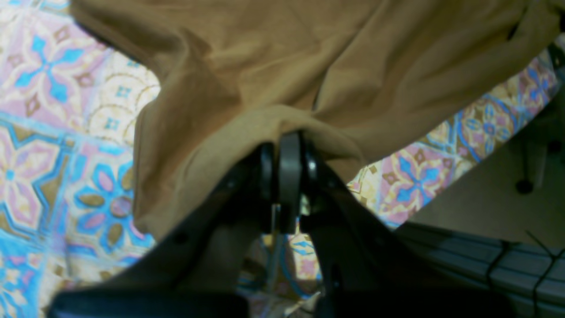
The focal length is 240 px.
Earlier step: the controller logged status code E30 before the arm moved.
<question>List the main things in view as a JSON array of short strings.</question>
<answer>["brown cloth", "colourful floral and patterned covering", "dark gripper", "grey floor"]</answer>
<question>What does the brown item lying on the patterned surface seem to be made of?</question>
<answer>Soft fabric</answer>
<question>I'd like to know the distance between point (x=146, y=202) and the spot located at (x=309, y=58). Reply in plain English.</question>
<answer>That's roughly 7.6 in.</answer>
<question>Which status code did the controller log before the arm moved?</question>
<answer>E30</answer>
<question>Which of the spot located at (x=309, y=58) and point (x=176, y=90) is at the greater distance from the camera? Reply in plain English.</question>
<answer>It's the spot located at (x=309, y=58).</answer>
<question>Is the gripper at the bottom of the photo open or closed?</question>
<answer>The gripper looks closed, or nearly so, over the brown item.</answer>
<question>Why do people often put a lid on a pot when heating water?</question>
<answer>A lid keeps heat and steam in, so the water boils sooner.</answer>
